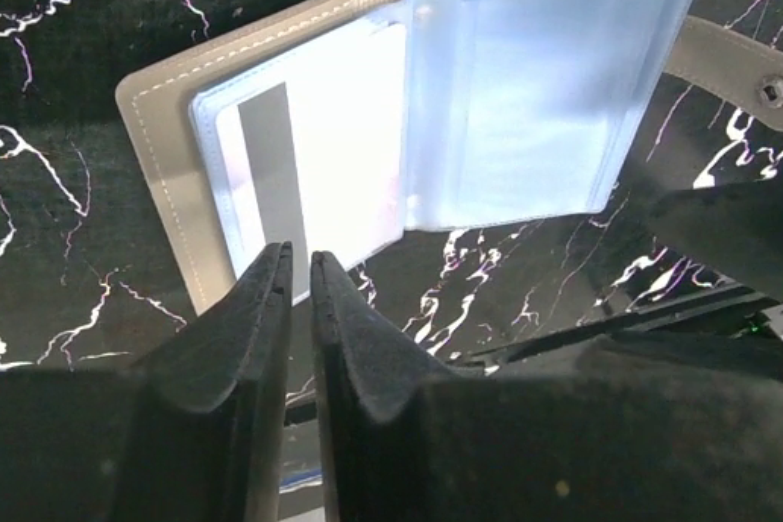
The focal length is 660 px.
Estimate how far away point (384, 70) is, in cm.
17.2
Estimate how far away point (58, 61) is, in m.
0.145
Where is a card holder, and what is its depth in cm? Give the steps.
Position in the image: (442, 117)
Edges: (204, 162), (664, 63)
Size in pixels = √((664 - 204)² + (162 - 63)²) = 471 px
Real size ≈ 13.0 cm
Distance = focal length · real size / size in pixels = 660 · 13.0 / 471 = 18.2 cm
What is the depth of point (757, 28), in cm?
23.5
